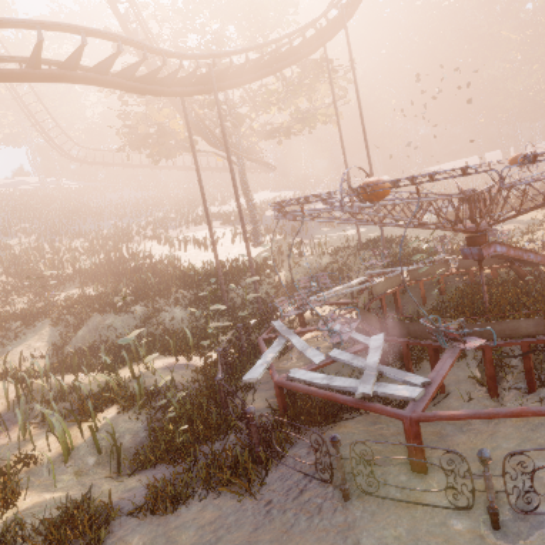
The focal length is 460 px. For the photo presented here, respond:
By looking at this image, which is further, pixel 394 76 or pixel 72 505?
pixel 394 76

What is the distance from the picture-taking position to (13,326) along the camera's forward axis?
21.0 metres

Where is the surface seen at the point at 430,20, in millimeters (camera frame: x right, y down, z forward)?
(25835, -41233, 68656)

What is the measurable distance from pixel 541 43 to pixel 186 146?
57.3 metres

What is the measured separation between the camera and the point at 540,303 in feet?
36.3

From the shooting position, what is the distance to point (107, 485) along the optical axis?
882 cm

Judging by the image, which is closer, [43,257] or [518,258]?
[518,258]

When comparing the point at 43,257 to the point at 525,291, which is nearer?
the point at 525,291

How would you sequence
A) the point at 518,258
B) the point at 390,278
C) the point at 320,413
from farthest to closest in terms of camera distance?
the point at 390,278
the point at 518,258
the point at 320,413

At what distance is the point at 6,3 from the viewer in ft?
211

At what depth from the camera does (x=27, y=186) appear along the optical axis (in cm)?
8166

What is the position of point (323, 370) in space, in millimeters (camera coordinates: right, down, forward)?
(1351, 2403, 11596)

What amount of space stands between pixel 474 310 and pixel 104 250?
1014 inches

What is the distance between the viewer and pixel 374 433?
8.39 meters

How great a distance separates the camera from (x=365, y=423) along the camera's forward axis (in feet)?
28.9

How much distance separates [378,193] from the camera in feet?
26.0

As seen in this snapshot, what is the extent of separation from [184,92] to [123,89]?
2.67 metres

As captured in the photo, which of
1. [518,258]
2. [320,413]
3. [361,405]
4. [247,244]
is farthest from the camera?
[247,244]

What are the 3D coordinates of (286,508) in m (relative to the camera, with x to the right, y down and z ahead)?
(0.25, 3.29, 6.76)

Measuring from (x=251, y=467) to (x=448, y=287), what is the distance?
10121 mm

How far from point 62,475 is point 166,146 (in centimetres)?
2544

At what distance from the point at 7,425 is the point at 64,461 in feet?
12.2

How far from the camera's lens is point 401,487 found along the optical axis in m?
5.98
